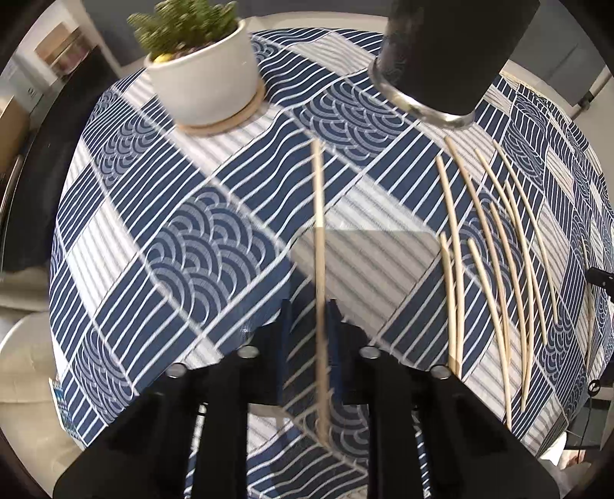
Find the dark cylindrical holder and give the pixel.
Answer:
[449, 54]

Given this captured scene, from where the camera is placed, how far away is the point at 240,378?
0.07m

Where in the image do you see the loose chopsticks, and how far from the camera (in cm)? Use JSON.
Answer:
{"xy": [492, 248], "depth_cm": 14.7}

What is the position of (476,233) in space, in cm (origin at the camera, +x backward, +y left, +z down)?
(-15.2, -13.5, -1.3)

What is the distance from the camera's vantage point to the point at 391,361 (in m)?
0.07

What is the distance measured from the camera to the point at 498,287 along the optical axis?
14.2cm

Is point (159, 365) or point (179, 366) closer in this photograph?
point (179, 366)

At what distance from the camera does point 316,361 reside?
133 mm

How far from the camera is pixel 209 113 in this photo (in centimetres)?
15.1

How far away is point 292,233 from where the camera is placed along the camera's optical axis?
0.15 meters

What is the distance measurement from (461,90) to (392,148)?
0.10 meters

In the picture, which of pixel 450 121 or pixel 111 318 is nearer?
pixel 111 318

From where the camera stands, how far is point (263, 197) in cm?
15.5

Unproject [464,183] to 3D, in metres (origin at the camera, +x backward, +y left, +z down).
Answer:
(-0.162, -0.135, -0.057)

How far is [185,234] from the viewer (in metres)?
0.15

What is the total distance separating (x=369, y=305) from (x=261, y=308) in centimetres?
6.7

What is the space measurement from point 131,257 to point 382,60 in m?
0.28

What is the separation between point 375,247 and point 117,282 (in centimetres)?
19.5

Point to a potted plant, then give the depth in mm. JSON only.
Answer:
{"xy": [200, 73], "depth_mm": 111}
